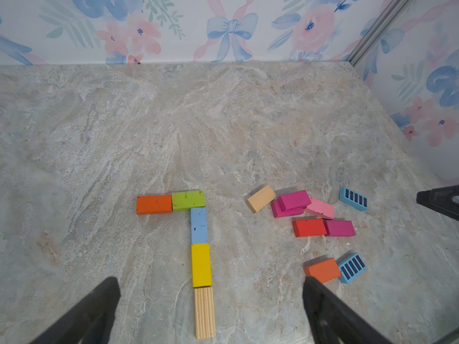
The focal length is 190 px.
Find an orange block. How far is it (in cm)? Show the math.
Location: (153, 203)
Opposite edges: (136, 205), (171, 204)
Size in the image = √((171 - 136)² + (205 - 204)²) = 35 px
Physical size ≈ 6.1 cm
Depth = focal length × physical size / size in the image = 190 × 6.1 / 35 = 33.1 cm
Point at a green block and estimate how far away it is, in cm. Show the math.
Location: (188, 199)
Opposite edges: (171, 202), (204, 198)
Size in the image = √((204 - 171)² + (202 - 198)²) = 33 px
Physical size ≈ 6.1 cm
Depth = focal length × physical size / size in the image = 190 × 6.1 / 33 = 35.1 cm
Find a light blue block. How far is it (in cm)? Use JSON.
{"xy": [199, 225], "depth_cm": 34.3}
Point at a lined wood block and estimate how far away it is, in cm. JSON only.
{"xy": [204, 312], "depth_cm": 28.9}
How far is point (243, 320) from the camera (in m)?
0.31
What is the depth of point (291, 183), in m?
0.44
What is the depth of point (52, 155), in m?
0.36
